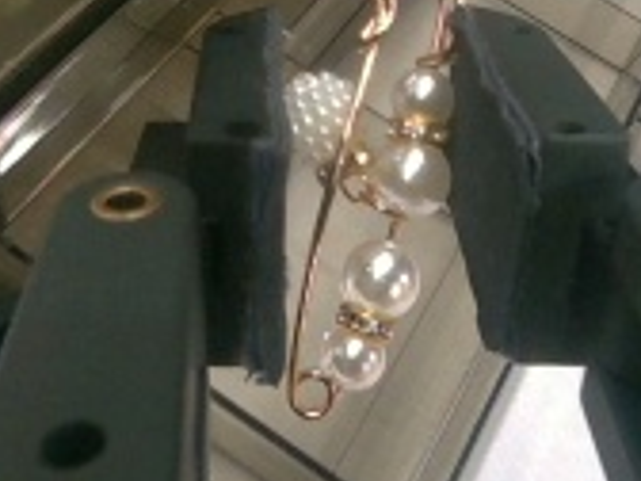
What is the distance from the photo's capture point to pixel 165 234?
7.3cm

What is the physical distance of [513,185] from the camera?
0.083 metres

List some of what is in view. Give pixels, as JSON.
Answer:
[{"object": "brooch", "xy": [375, 200]}]

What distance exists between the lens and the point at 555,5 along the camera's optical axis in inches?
9.16

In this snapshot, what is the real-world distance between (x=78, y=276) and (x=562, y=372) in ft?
0.453

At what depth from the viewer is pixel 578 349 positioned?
89 millimetres

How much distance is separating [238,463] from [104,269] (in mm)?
101

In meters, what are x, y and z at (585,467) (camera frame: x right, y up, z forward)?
(0.054, -0.046, 0.174)

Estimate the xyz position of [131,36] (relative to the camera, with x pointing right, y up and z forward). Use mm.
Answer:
(-31, 33, 132)

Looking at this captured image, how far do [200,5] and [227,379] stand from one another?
73 millimetres

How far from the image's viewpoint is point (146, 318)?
0.064m

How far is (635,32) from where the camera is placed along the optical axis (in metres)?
0.235

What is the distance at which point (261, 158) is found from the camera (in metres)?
0.081

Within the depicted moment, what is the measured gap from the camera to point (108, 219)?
0.245 ft
